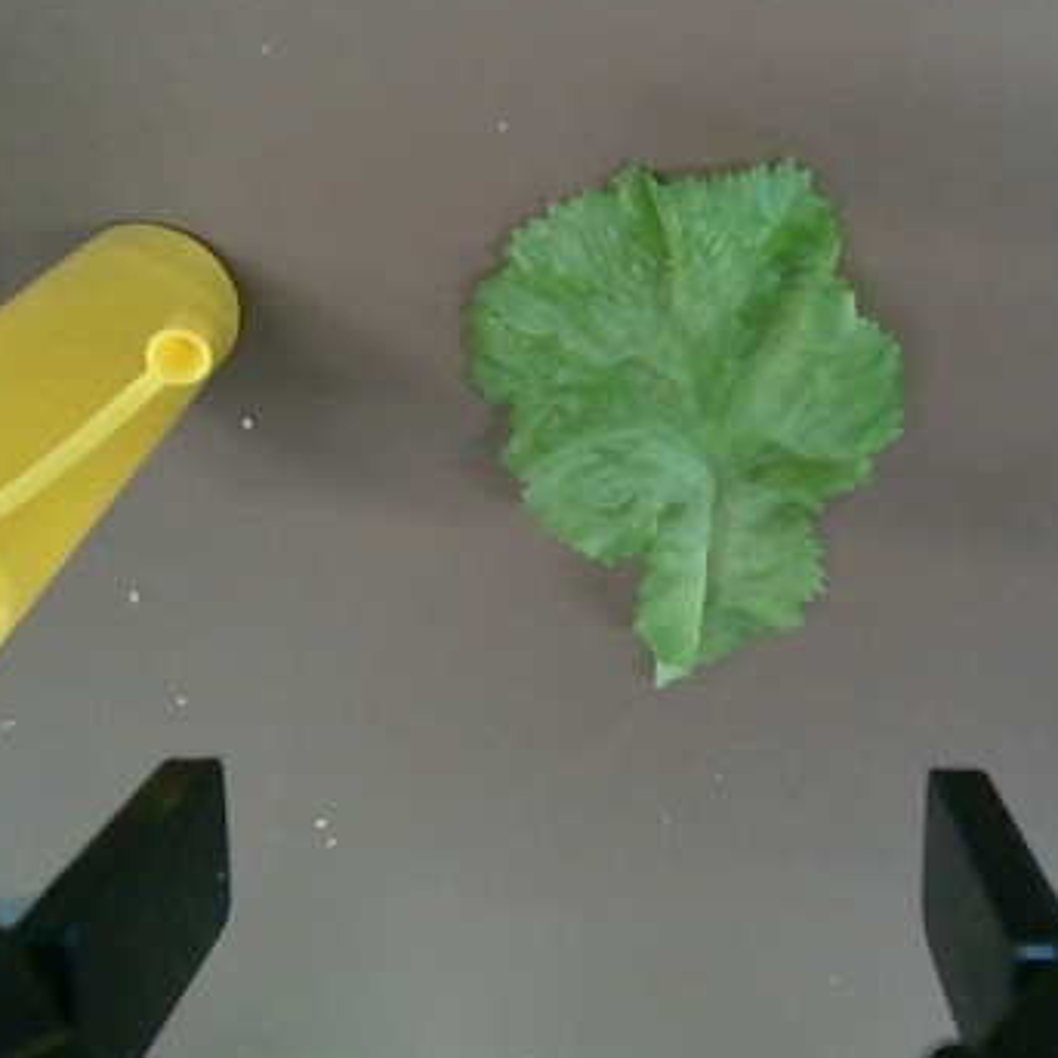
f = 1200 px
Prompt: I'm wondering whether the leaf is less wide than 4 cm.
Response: no

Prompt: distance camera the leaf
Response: around 33.4 cm

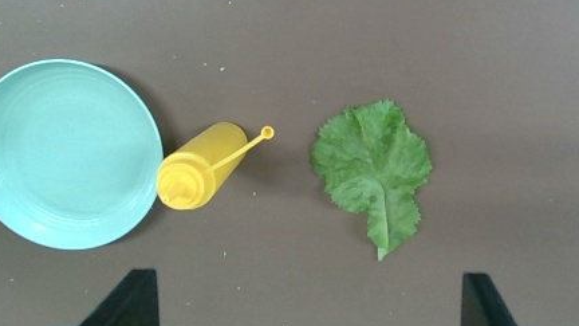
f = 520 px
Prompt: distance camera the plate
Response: around 54.2 cm

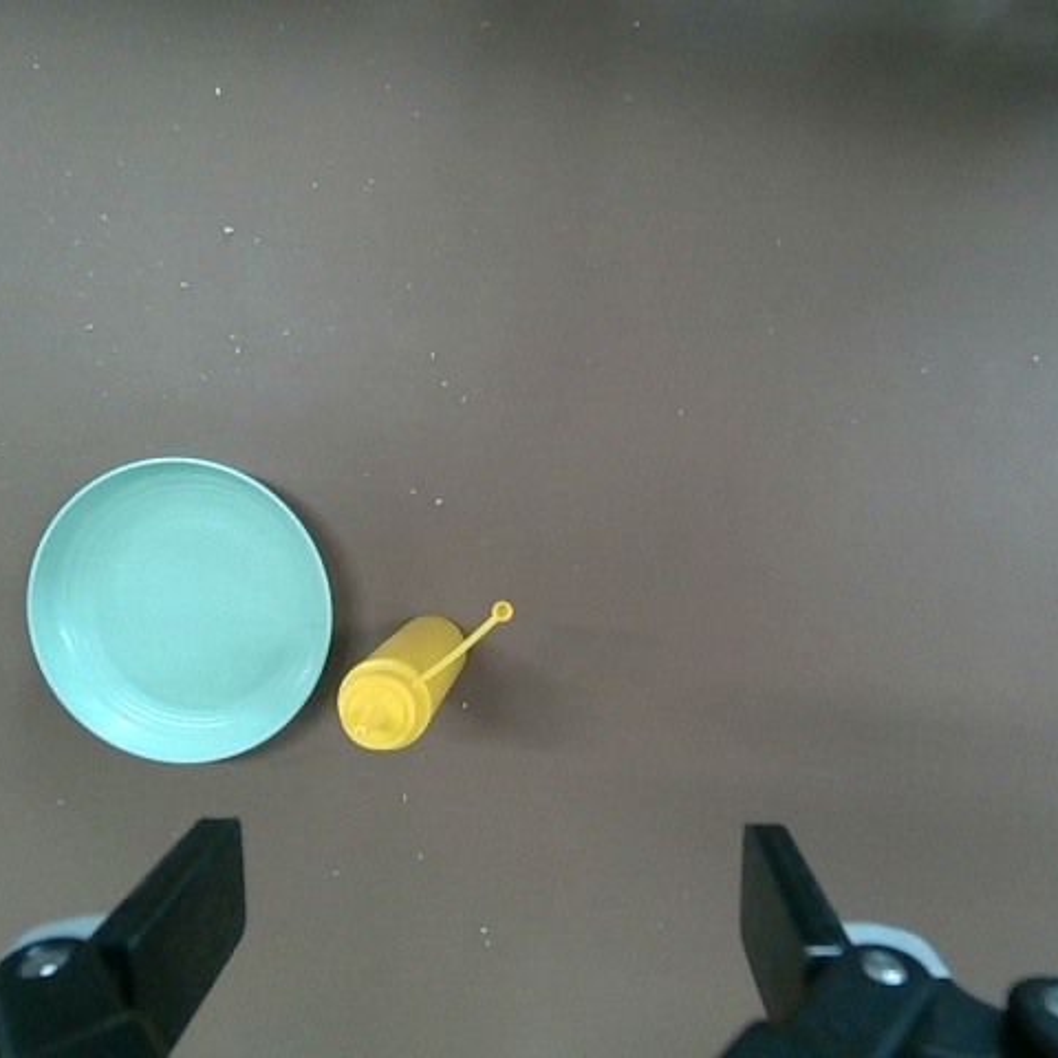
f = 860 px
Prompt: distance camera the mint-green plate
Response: around 56.5 cm

